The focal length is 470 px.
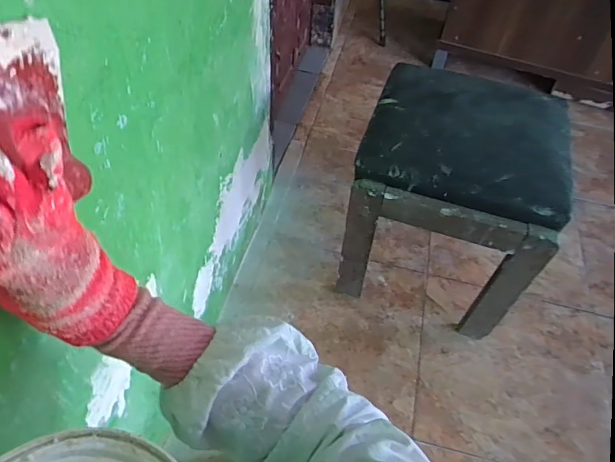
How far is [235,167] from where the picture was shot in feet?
3.065

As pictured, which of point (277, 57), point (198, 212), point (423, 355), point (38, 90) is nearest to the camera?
point (38, 90)

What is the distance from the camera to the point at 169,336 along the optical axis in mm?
366

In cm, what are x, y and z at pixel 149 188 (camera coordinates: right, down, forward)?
(-19.3, -5.2, 57.6)

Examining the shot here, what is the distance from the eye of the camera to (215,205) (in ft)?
2.777

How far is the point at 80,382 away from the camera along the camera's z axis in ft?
1.663

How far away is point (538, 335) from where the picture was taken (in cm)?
110.1

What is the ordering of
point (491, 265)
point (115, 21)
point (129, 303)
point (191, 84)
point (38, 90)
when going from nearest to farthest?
point (38, 90), point (129, 303), point (115, 21), point (191, 84), point (491, 265)

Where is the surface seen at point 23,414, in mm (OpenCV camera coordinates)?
(-252, 163, 417)

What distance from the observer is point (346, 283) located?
3.590 ft

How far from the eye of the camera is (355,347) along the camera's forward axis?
1.029 metres

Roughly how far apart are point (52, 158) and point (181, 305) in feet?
1.704

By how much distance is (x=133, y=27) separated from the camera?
46.0 cm

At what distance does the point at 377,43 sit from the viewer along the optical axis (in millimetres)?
1919

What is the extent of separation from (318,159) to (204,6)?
2.788ft

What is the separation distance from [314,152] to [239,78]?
2.124 ft

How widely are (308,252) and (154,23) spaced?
78.1 centimetres

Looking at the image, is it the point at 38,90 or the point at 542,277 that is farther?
the point at 542,277

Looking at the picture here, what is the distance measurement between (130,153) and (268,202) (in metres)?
0.763

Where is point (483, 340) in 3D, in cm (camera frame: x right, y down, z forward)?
(39.8, 24.7, 106.5)

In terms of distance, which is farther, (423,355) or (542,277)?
(542,277)

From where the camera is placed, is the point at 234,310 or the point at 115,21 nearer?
the point at 115,21

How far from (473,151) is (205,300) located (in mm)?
567
